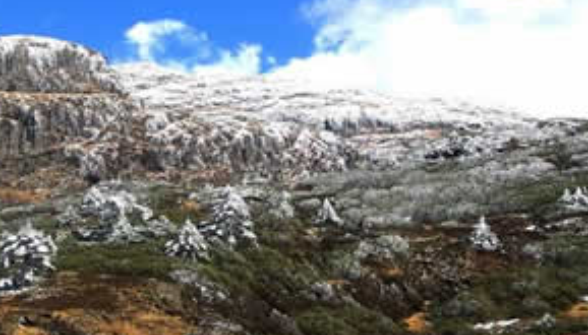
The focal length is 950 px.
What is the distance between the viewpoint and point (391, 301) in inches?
2360

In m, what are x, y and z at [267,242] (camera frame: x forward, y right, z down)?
(66.04, -1.90, 5.22)

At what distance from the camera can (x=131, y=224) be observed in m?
70.2

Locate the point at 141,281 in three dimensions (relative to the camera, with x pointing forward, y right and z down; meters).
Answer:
(50.96, -8.27, 6.17)

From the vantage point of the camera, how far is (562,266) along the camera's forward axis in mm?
70437

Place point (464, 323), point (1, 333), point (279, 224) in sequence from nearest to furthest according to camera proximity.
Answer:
point (1, 333) < point (464, 323) < point (279, 224)

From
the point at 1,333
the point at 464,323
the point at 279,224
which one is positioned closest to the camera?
the point at 1,333

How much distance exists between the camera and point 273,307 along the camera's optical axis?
53.1m

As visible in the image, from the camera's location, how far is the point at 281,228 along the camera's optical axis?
237 ft

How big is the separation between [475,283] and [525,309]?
665cm

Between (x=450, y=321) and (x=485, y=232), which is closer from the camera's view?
(x=450, y=321)

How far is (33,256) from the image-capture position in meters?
52.8

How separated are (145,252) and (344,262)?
13.5 metres

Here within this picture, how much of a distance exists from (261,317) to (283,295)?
549 centimetres

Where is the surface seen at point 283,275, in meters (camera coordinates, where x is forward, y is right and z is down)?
(58.25, -0.68, 6.58)

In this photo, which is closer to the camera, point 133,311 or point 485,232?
point 133,311

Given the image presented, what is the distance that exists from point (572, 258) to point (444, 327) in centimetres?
1923

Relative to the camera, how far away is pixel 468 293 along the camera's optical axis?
206 ft

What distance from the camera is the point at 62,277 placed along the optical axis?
5273 centimetres

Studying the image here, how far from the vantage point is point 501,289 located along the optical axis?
209 feet

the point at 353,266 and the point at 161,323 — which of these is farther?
the point at 353,266

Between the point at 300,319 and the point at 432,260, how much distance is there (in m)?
19.1

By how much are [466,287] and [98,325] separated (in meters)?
29.7
